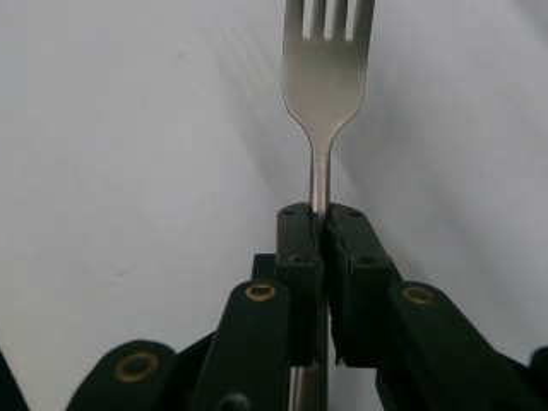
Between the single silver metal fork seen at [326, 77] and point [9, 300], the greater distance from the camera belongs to point [9, 300].
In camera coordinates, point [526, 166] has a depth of 13.3cm.
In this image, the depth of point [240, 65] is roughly 14.2cm.
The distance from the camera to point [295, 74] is 8.5cm.
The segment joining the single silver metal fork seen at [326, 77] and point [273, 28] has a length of 7.3cm.
